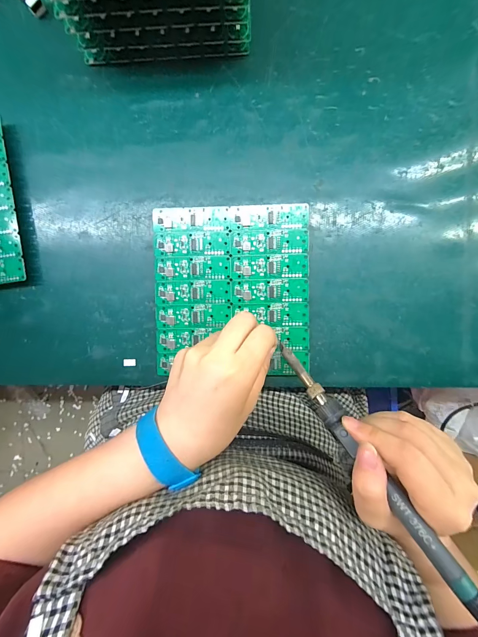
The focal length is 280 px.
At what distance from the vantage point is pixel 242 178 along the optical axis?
25.5 cm

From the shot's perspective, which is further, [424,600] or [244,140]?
[244,140]

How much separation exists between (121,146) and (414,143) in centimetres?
26.7

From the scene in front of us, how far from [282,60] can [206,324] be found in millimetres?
245

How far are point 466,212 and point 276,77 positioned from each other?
0.21m

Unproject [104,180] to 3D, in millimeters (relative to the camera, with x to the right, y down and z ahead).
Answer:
(-126, -129, 258)

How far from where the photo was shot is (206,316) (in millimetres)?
253

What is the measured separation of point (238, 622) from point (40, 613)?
0.10 metres

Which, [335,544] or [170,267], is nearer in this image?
[335,544]

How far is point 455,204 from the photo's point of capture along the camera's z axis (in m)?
0.25

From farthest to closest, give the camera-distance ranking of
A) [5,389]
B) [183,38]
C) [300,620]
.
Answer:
[5,389] → [183,38] → [300,620]

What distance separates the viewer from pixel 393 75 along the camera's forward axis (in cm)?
24.4

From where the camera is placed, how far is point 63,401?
97.5cm

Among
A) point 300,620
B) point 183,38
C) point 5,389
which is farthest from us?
point 5,389

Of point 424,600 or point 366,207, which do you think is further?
point 366,207

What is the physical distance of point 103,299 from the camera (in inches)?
10.50

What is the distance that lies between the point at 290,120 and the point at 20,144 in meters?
0.25

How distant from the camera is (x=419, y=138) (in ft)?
0.81

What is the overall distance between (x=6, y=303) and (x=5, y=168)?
0.12 meters

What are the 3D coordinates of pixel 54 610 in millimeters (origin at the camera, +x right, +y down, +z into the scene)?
(-96, 151, 148)

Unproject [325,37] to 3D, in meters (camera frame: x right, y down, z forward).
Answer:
(0.076, -0.248, 0.242)

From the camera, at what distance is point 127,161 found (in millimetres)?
258

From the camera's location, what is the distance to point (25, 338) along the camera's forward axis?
0.27m
